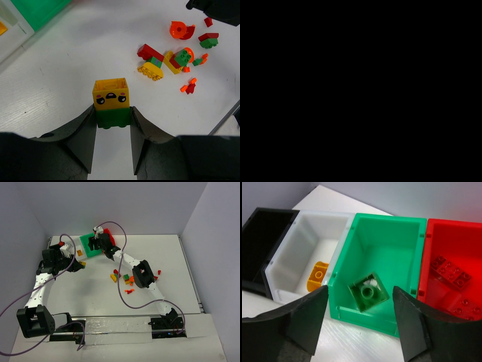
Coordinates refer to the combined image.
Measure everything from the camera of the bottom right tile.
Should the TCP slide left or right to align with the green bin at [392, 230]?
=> Right
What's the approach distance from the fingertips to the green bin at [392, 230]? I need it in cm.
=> 14.0 centimeters
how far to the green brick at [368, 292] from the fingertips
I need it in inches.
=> 0.5 inches
